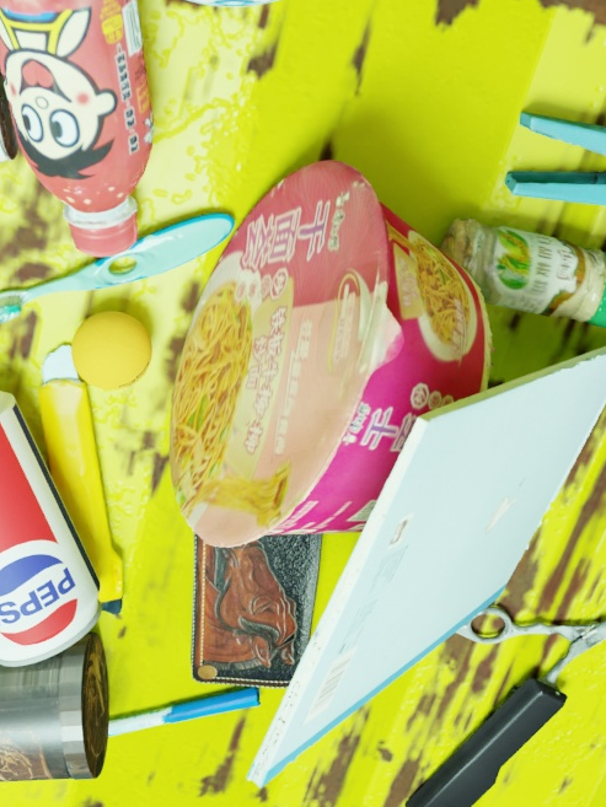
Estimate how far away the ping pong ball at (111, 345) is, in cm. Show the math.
Edges: (71, 350), (152, 350)
Real size parallel to the image plane: about 4.0 cm
Size in the image = 152 - 71 = 81 px
Focal length: about 1130 px
Distance = focal length * real size / size in the image = 1130 * 4.0 / 81 = 55.8 cm
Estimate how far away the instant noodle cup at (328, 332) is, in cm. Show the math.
Edges: (438, 248), (190, 528)
Real size parallel to the image plane: about 17.2 cm
Size in the image = sqrt((438 - 190)^2 + (528 - 248)^2) = 374 px
Distance = focal length * real size / size in the image = 1130 * 17.2 / 374 = 52.0 cm
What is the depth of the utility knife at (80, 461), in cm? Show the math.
Edges: (55, 348), (106, 610)
Real size parallel to the image plane: about 14.5 cm
Size in the image = sqrt((106 - 55)^2 + (610 - 348)^2) = 267 px
Distance = focal length * real size / size in the image = 1130 * 14.5 / 267 = 61.4 cm
